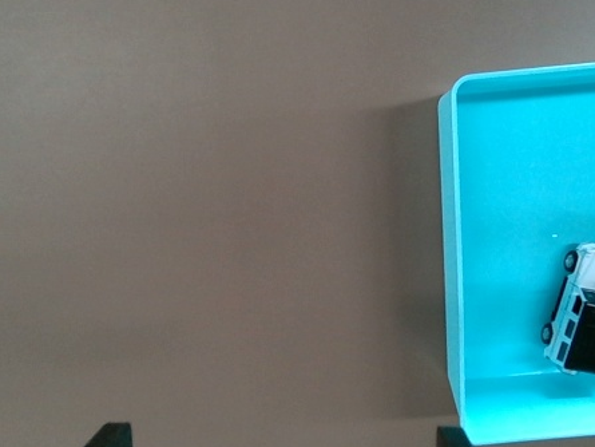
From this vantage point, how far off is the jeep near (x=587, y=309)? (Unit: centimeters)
47.1 centimetres
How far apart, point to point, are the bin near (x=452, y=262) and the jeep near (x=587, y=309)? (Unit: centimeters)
14.1 centimetres
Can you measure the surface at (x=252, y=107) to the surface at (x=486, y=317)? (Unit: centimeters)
32.3 centimetres
